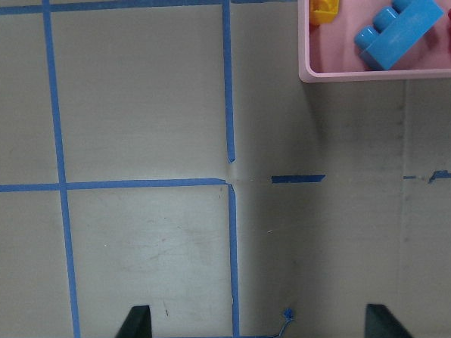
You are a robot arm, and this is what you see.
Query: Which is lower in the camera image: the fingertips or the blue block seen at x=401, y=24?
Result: In the camera image, the fingertips appear lower than the blue block seen at x=401, y=24.
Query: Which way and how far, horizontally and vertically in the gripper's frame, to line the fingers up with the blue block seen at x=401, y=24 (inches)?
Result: It's 7.5 inches to the right and 8.6 inches up in the gripper's frame.
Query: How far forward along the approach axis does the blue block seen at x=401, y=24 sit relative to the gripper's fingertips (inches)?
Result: 11.5 inches or so.
